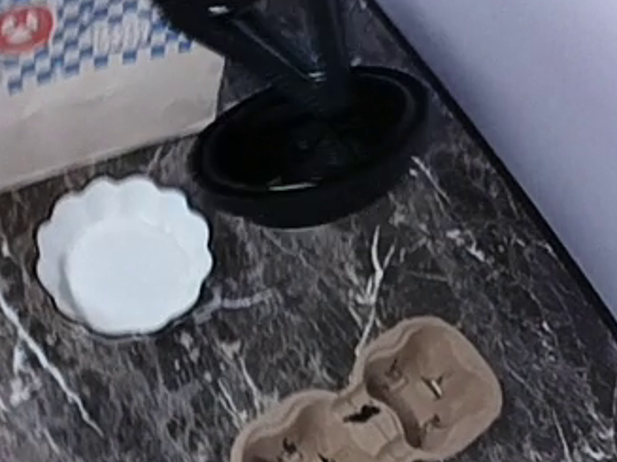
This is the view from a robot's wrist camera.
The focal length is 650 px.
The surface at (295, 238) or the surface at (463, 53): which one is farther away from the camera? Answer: The surface at (463, 53).
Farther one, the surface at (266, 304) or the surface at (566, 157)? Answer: The surface at (566, 157).
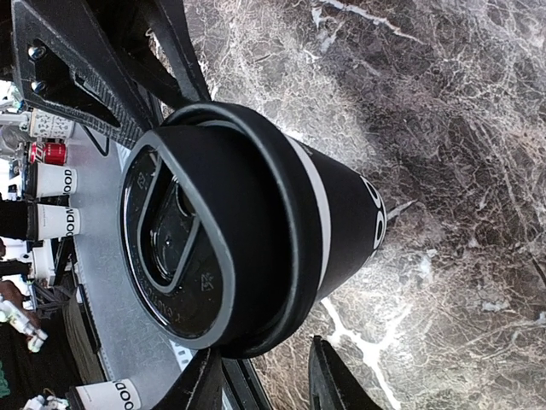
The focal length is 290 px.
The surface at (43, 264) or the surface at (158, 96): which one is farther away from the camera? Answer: The surface at (43, 264).
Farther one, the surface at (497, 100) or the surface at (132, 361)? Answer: The surface at (132, 361).
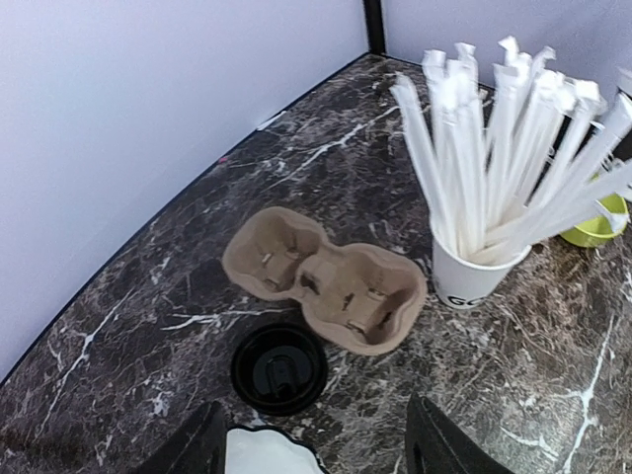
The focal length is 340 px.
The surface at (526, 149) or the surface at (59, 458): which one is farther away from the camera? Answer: The surface at (59, 458).
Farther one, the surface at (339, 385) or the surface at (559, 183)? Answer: The surface at (339, 385).
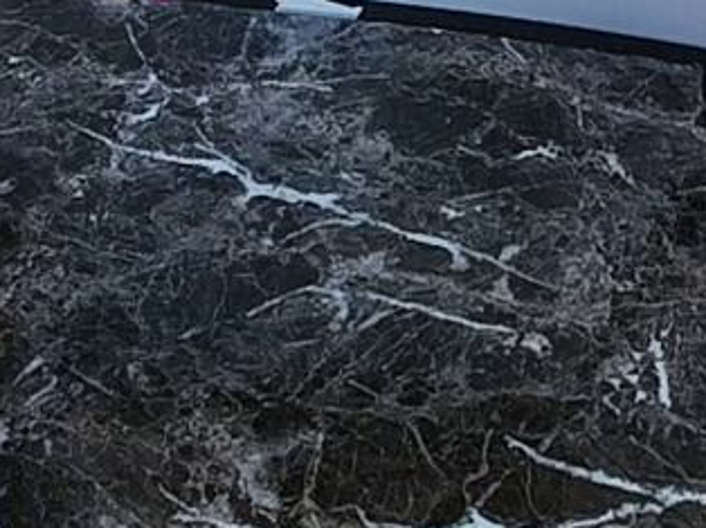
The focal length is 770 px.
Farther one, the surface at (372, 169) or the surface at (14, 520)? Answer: The surface at (372, 169).
